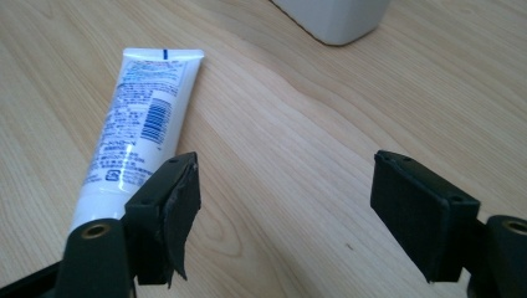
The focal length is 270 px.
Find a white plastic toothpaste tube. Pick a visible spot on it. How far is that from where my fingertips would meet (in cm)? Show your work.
Where the fingertips would meet: at (284, 164), depth ~ 11.2 cm
White plastic toothpaste tube: at (139, 134), depth ~ 15.2 cm
Forward = object depth - fingertip depth = 15.2 - 11.2 = 4.0 cm
Right of the fingertips ~ -7.8 cm
Down from the fingertips ~ -1.5 cm
Straight-line distance = sqrt(forward**2 + right**2 + down**2) = sqrt(4.0**2 + (-7.8)**2 + (-1.5)**2) = 8.9 cm
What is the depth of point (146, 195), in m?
0.067
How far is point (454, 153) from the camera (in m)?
0.184
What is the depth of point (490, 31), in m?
0.243
